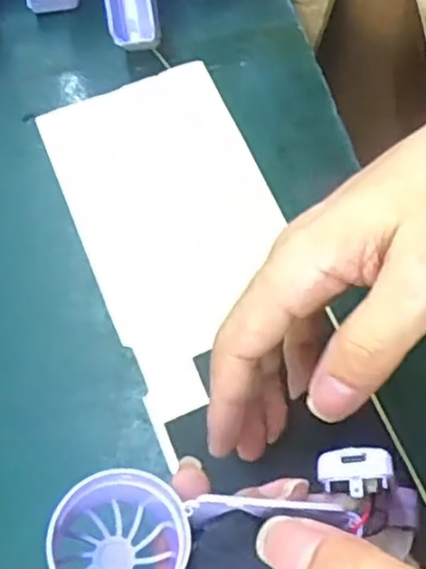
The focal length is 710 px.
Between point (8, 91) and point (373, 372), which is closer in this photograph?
point (373, 372)

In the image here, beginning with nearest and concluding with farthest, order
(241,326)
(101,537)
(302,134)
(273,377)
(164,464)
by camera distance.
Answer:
1. (101,537)
2. (241,326)
3. (273,377)
4. (164,464)
5. (302,134)

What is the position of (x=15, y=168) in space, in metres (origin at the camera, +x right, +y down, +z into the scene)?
(-0.114, -0.067, 0.417)

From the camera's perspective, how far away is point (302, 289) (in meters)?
0.25

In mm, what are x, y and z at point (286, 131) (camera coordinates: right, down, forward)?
(44, -91, 417)

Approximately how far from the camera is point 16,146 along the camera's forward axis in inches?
16.64

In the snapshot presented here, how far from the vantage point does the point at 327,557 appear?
7.70 inches

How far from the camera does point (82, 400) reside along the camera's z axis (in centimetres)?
36.6

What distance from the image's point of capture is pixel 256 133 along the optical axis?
1.369 feet

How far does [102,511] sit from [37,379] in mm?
146

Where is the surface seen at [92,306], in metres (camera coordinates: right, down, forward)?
(-0.064, 0.011, 0.384)

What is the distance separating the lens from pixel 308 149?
40.9 cm

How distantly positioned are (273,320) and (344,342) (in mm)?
28

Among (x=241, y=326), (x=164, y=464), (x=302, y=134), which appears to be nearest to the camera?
(x=241, y=326)

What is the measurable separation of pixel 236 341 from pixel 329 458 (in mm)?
55

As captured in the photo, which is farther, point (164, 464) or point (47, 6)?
point (47, 6)

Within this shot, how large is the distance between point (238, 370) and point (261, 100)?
21.6 cm

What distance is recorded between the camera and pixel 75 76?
0.44 m

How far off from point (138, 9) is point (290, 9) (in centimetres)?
9.8

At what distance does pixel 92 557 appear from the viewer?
230mm

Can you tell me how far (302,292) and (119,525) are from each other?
9.8 centimetres

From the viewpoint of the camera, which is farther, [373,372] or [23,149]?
[23,149]

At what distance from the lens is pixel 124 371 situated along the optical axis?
371 mm
